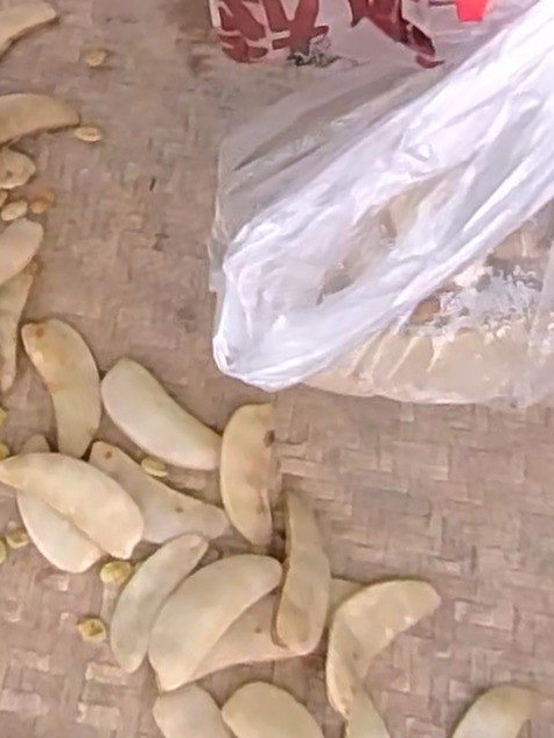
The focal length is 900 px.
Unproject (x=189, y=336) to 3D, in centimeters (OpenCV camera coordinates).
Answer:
(-4.3, -1.7, 44.3)

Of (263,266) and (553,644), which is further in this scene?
(553,644)

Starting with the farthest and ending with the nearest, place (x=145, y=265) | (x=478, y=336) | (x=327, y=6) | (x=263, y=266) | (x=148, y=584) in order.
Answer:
(x=145, y=265) → (x=148, y=584) → (x=478, y=336) → (x=327, y=6) → (x=263, y=266)

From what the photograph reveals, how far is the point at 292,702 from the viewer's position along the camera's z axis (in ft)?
1.308

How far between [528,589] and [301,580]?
4.18 inches

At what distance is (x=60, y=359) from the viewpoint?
1.384 ft

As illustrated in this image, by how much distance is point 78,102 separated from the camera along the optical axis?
475 mm

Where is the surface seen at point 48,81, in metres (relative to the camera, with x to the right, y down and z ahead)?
(-0.128, -0.161, 0.479)

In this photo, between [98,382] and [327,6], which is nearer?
[327,6]

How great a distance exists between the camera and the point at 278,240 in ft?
0.566

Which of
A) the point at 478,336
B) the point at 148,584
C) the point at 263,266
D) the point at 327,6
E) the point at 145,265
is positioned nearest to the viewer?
the point at 263,266

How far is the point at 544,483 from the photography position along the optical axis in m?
0.439

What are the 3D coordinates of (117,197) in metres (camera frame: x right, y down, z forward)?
(-0.084, -0.090, 0.461)

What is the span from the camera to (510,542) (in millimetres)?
433

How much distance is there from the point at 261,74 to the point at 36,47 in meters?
0.131

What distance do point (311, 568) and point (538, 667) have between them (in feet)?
0.347

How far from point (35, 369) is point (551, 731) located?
0.273m

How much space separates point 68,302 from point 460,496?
0.207 meters

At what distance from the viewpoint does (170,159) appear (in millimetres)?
471

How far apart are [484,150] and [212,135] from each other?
33.8cm

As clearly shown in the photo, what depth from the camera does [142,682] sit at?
1.309ft

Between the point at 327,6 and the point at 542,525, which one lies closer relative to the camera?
the point at 327,6

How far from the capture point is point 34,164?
18.04 inches
